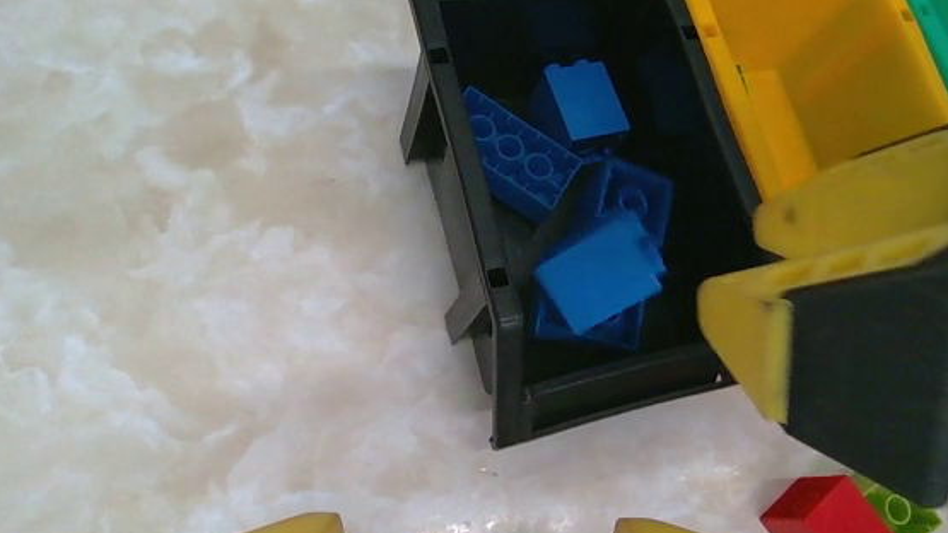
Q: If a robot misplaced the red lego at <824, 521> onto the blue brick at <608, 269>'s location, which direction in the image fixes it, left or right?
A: right
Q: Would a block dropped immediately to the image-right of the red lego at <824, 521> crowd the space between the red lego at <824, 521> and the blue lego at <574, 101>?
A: no
